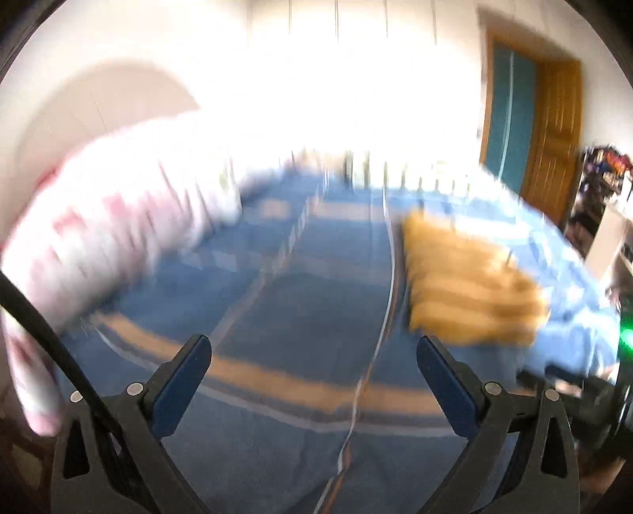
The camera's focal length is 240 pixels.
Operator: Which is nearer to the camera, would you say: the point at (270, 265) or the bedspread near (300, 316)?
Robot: The bedspread near (300, 316).
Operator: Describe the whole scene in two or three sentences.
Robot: The view is of a bedroom, with a bed covered in blue fabric with white and tan stripes. A folded yellow striped cloth lies on the bed, and a large pink and white bundle of fabric sits on the left. Behind the bed are a pale wall and an open wooden door, and the two dark fingers of a gripper show in the foreground.
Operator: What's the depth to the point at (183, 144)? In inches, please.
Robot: 14.5 in.
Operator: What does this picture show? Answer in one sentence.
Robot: A gripper is held over a bed with a blue striped cover, with a folded yellow cloth lying on it and a pink and white bundle of fabric to the left.
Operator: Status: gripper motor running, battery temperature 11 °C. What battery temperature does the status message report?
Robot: The battery temperature is 11 °C.
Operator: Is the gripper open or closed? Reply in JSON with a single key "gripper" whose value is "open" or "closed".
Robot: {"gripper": "open"}
